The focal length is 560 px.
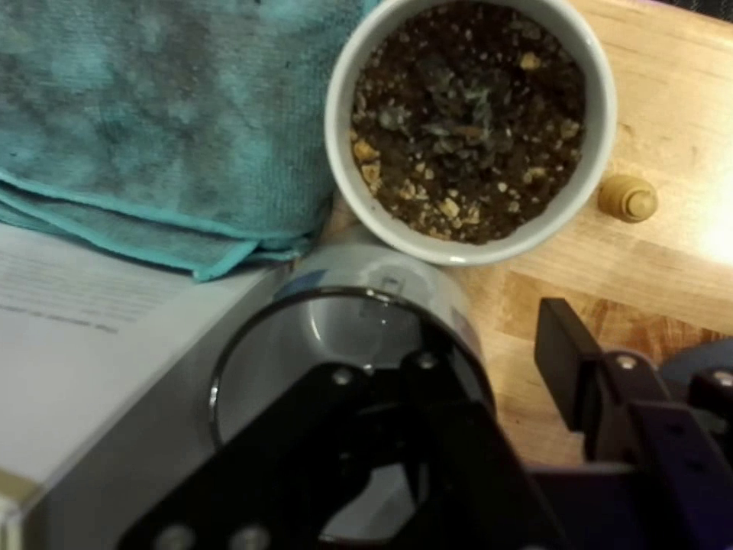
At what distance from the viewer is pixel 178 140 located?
20.2cm

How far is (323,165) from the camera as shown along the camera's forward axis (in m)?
0.196

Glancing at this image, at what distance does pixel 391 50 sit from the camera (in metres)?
0.170

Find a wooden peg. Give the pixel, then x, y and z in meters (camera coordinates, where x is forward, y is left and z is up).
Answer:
(627, 197), at (0.182, -0.087, 0.026)

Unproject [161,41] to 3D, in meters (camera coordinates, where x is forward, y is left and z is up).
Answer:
(0.193, 0.069, 0.078)

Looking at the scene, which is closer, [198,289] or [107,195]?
[198,289]

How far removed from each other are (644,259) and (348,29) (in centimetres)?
13.4

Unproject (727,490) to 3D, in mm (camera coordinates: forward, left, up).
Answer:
(77, -52, -31)

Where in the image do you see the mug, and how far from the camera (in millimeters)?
[395,276], 157 millimeters

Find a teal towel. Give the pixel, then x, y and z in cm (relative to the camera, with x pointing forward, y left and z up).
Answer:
[127,114], at (20.2, 8.4, 5.7)

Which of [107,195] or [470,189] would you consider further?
[107,195]

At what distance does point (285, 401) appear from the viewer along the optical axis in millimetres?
110

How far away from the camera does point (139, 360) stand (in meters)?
0.130

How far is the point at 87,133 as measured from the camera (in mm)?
208

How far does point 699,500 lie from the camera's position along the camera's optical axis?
7.5 cm

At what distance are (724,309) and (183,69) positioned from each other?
21.5cm

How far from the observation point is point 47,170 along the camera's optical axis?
0.699ft

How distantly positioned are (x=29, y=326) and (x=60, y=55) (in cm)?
11.0

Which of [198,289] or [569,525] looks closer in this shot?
[569,525]

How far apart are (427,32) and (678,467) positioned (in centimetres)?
13.5
